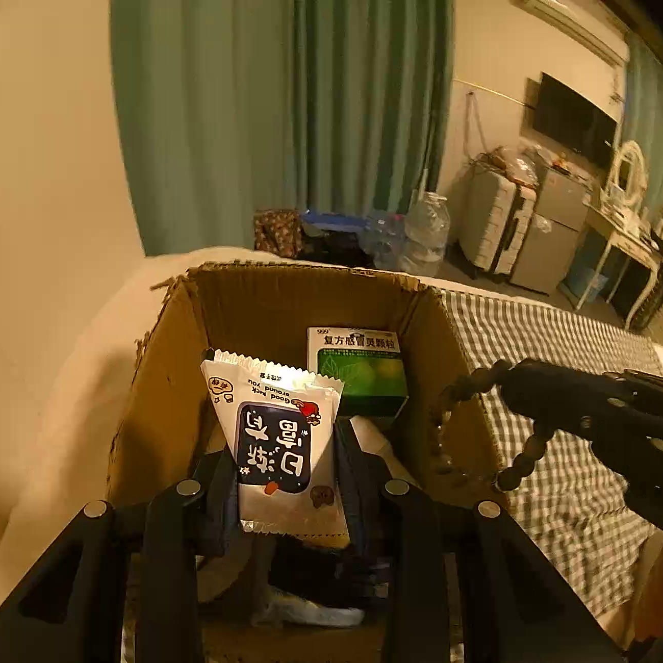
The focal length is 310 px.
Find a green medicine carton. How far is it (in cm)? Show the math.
Position in the image: (359, 372)
Endpoints: (357, 328), (357, 415)
Apparent size = 415 - 328 = 87 px
Physical size ~ 7.8 cm
Distance = focal length * physical size / apparent size = 310 * 7.8 / 87 = 27.8 cm
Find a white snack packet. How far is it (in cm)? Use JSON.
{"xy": [275, 438], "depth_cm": 9.5}
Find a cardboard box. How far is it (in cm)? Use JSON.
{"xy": [435, 326], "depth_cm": 23.4}
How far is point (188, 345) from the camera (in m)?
0.25
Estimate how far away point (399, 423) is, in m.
0.28
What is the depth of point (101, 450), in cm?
26.5
